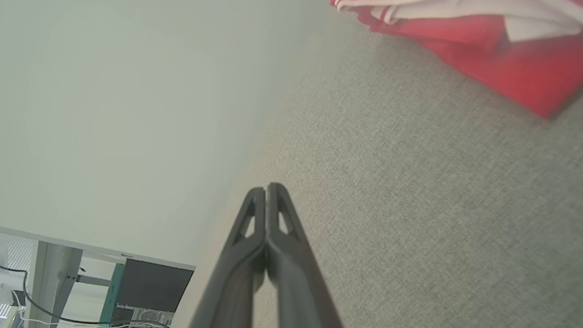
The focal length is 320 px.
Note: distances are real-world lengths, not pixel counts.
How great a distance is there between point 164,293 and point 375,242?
1362 millimetres

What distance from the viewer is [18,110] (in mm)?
618

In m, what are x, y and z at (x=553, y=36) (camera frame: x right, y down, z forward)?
(0.105, -0.051, 0.130)

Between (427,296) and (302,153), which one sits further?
(302,153)

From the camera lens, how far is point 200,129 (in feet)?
2.435

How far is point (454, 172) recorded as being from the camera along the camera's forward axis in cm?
17.0

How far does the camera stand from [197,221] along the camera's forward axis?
0.868 metres

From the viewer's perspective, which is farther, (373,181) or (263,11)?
(263,11)

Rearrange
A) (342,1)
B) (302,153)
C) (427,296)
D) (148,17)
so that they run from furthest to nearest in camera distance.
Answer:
1. (148,17)
2. (302,153)
3. (342,1)
4. (427,296)

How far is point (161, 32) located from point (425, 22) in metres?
0.594

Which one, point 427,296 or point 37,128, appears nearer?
point 427,296

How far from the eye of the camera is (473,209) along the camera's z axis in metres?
0.158

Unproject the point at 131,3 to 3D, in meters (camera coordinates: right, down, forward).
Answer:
(-0.316, -0.317, 0.576)

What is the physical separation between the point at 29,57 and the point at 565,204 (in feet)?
2.638

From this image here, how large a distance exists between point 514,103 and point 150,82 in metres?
0.673

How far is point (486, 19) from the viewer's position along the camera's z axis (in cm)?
14.6

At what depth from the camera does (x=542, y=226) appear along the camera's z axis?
5.21 inches

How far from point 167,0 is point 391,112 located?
567mm

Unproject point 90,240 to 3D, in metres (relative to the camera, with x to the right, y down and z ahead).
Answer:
(-0.540, 0.206, 0.819)

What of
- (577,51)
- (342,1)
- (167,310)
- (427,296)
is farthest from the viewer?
(167,310)

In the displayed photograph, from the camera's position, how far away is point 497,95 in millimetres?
161

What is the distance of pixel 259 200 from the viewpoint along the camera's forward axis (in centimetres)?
9.7

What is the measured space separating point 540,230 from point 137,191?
817 millimetres
